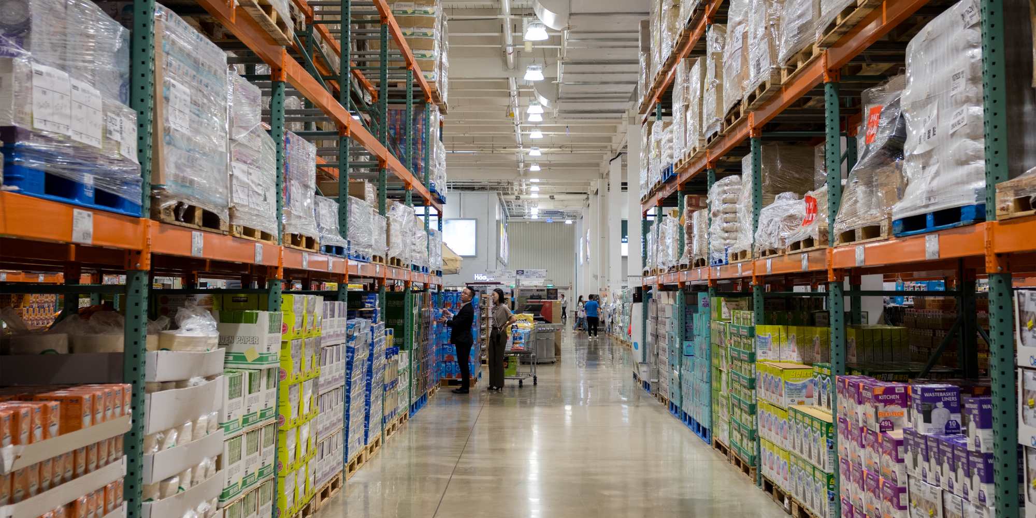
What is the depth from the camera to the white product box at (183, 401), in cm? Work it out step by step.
Opposite edges: (144, 415), (221, 396)
Physical span across the line of sight ≈ 36.4 cm
Apparent span = √((221 - 144)² + (415 - 396)²) = 79 px
Focal length ≈ 700 px
Distance from the camera = focal length × physical span / apparent span = 700 × 36.4 / 79 = 322.5 cm
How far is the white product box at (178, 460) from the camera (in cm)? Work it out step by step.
Opposite edges: (142, 471), (223, 444)
Physical span across the line of sight ≈ 38.9 cm
Apparent span = √((223 - 142)² + (471 - 444)²) = 85 px
Distance from the camera = focal length × physical span / apparent span = 700 × 38.9 / 85 = 320.4 cm
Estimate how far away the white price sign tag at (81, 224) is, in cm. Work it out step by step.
Opposite edges: (84, 209), (82, 244)
Physical span across the line of sight ≈ 12.9 cm
Apparent span = √((84 - 82)² + (244 - 209)²) = 35 px
Distance from the camera = focal length × physical span / apparent span = 700 × 12.9 / 35 = 258.0 cm
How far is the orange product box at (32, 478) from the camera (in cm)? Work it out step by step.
Opposite edges: (32, 464), (32, 496)
Physical span across the line of sight ≈ 10.5 cm
Apparent span = 496 - 464 = 32 px
Distance from the camera = focal length × physical span / apparent span = 700 × 10.5 / 32 = 229.7 cm
